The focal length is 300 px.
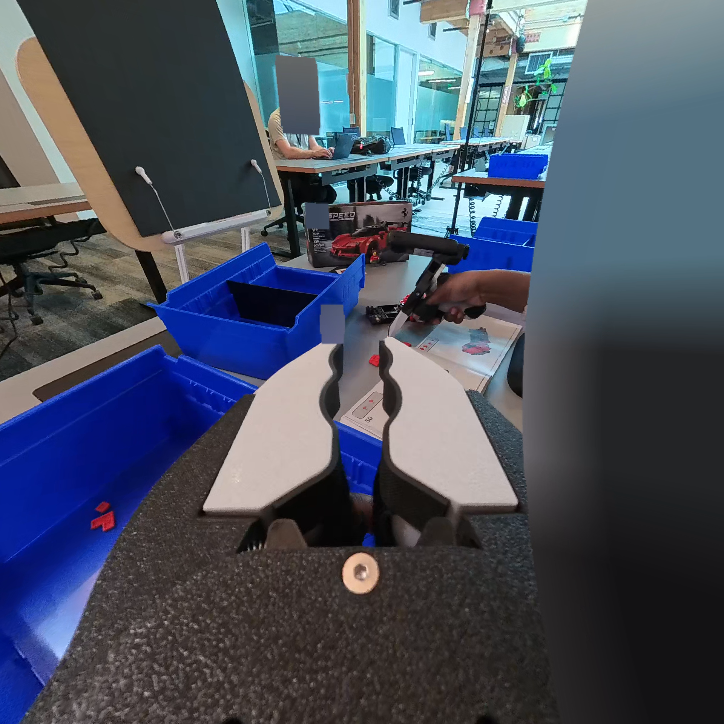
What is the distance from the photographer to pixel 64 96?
364 mm

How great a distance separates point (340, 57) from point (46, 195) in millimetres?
5618

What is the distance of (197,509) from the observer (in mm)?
64

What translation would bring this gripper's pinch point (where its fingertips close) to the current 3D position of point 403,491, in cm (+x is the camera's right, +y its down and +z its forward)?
(1.0, 3.9, -7.4)

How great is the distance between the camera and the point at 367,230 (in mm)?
774

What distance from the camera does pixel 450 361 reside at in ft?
1.52

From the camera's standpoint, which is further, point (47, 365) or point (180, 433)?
point (47, 365)

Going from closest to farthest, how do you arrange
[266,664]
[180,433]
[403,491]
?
[266,664] → [403,491] → [180,433]

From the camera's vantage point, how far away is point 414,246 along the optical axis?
1.582 ft

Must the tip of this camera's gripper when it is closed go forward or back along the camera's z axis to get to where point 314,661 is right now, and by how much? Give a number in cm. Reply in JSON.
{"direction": "back", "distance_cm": 10.3}

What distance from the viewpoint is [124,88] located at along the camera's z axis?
1.333 feet

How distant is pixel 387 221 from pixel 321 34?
6.27m

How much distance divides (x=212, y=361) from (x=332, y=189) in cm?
303.8

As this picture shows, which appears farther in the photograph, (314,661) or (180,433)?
(180,433)

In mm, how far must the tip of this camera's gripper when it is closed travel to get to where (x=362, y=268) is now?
462

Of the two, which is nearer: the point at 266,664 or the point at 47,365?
the point at 266,664

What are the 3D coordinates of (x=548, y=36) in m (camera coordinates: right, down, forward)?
(3.061, -5.355, 4.996)

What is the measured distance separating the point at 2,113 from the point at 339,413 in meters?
5.26

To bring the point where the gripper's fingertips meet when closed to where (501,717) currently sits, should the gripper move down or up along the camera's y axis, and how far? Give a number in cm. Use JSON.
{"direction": "down", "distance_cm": 5.2}

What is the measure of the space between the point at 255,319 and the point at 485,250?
1.634 ft

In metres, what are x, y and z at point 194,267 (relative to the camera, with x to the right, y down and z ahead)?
(-1.536, -0.867, 2.777)

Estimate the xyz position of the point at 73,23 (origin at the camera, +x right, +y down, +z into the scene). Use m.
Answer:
(-0.343, -0.402, 0.361)

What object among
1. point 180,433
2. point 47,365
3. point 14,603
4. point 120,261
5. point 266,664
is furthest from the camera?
point 120,261

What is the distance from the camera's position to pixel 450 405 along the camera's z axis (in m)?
0.09

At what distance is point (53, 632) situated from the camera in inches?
8.30

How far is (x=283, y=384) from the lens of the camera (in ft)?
0.32

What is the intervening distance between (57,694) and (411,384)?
0.09 metres
